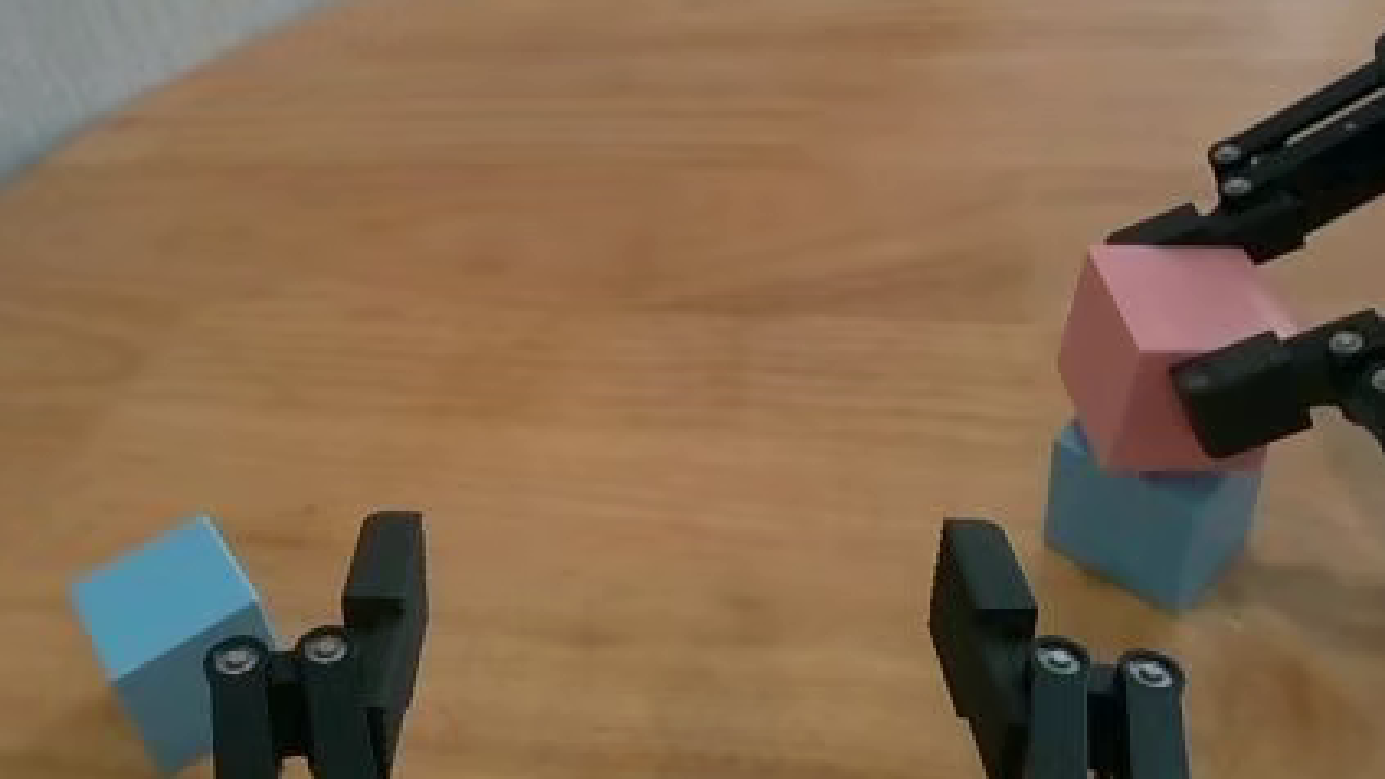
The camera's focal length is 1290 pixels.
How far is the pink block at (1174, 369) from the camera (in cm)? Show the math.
Actual size ≈ 4.1 cm
Opposite edges: (1171, 468), (1178, 249)
Apparent size = √((1178 - 1171)² + (468 - 249)²) = 219 px
Distance = focal length · actual size / apparent size = 1290 · 4.1 / 219 = 24.2 cm
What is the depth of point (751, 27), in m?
0.49
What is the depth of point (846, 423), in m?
0.31
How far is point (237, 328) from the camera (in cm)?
37.0
